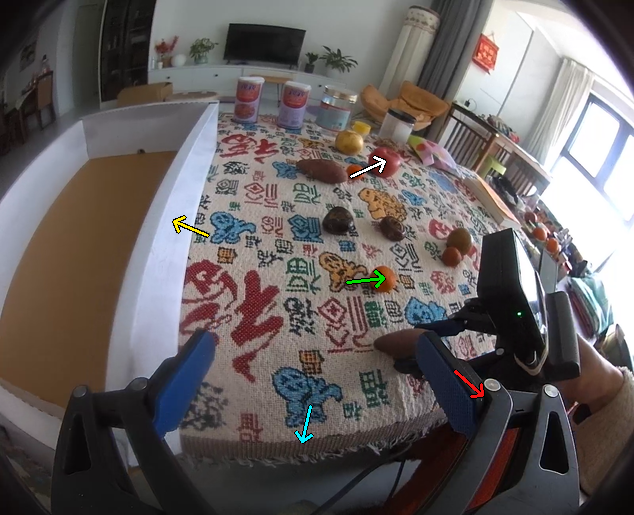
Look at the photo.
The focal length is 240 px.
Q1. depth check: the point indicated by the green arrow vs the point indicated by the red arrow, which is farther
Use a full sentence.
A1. Comparing the point indicated by the red arrow and the point indicated by the green arrow, the more distant object is the point indicated by the green arrow.

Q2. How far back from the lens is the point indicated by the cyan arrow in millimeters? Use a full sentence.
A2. The camera sees the point indicated by the cyan arrow at a depth of 167 mm.

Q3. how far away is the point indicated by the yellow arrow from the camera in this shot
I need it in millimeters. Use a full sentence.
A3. The point indicated by the yellow arrow has a depth from the camera of 190 mm.

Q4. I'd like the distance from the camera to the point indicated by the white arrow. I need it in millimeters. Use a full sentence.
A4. In camera coordinates, the point indicated by the white arrow has a depth of 451 mm.

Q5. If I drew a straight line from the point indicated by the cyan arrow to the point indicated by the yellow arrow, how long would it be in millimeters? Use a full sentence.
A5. The real-world distance between the point indicated by the cyan arrow and the point indicated by the yellow arrow is approximately 221 mm.

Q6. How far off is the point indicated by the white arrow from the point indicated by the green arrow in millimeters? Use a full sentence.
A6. The Euclidean distance from the point indicated by the green arrow to the point indicated by the white arrow measures 291 mm.

